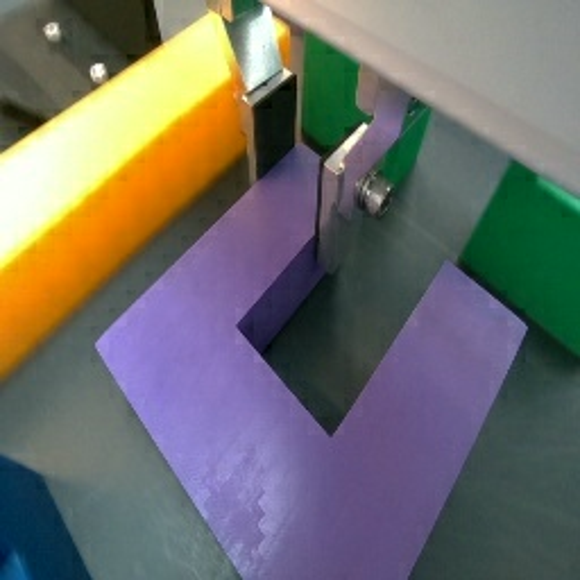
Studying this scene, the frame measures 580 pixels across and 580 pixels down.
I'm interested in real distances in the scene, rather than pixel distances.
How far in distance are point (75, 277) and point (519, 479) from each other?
0.600 ft

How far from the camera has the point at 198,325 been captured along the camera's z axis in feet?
0.42

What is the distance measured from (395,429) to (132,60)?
8.46 inches

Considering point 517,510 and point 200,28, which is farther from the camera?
point 200,28

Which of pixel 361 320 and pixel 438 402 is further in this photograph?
pixel 361 320

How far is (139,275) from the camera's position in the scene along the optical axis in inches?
6.36

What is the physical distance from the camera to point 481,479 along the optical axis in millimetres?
128

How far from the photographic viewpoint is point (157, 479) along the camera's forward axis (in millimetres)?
127

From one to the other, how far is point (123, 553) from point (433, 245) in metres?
0.16

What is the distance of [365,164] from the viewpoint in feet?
0.40

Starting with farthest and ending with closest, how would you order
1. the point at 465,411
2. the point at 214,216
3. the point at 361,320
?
1. the point at 214,216
2. the point at 361,320
3. the point at 465,411

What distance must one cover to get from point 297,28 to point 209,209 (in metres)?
0.14

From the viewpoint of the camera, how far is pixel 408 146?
17.2 cm

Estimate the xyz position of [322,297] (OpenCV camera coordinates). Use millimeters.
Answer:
(18, 3, 158)

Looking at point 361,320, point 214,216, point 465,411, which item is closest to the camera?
point 465,411

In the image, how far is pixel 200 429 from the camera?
11.1 cm

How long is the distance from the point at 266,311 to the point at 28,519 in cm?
8.9

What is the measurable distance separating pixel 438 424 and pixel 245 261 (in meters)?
0.08

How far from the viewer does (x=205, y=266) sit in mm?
138

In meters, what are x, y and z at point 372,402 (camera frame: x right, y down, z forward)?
(0.029, 0.028, 0.115)

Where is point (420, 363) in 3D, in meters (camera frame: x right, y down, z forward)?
(0.047, 0.019, 0.121)

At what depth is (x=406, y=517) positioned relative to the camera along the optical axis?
101 millimetres
